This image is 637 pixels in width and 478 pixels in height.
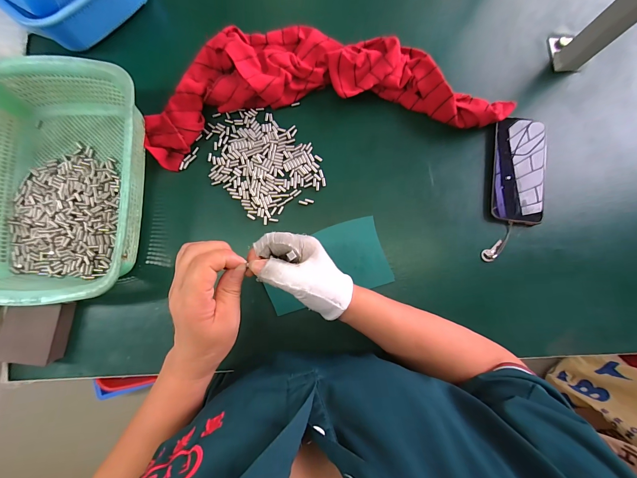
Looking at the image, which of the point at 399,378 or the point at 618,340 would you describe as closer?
the point at 399,378

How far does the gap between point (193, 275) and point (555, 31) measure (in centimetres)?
64.4

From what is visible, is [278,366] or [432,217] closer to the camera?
[278,366]

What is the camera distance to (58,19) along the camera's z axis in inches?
15.49

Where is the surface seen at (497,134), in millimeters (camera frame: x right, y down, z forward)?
(266, -155, 423)

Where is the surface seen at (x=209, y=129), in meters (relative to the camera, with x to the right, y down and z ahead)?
(-0.167, -0.167, 0.433)

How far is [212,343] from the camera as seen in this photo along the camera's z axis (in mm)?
264

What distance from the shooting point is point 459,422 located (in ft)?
0.77

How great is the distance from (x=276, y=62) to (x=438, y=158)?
27.7 cm

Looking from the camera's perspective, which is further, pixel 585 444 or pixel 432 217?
pixel 432 217

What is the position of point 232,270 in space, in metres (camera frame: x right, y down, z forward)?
(-0.084, 0.031, 0.278)

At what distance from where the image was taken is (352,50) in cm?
41.7

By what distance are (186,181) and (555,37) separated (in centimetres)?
61.9

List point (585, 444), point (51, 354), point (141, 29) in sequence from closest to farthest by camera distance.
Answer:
point (585, 444) < point (51, 354) < point (141, 29)

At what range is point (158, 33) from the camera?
500mm

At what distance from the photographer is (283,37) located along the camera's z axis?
0.43m

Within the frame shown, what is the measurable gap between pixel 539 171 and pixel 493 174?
7.1cm

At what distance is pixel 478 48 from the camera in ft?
1.55

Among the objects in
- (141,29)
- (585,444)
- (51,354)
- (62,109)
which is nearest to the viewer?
(585,444)

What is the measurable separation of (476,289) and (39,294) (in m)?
0.55

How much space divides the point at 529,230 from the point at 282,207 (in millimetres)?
363

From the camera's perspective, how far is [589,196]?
1.376 feet

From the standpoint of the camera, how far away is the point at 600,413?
0.81 meters
